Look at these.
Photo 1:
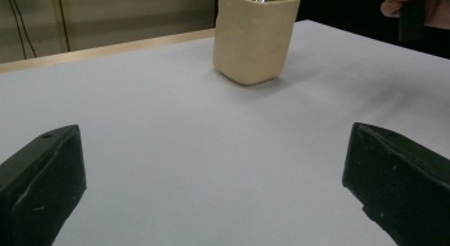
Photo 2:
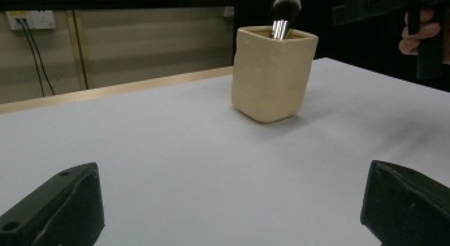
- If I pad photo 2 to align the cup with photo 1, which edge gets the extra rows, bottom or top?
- Bottom
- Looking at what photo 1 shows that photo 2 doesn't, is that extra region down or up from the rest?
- Down
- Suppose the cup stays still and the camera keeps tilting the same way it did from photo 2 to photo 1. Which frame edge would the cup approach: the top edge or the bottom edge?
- The top edge
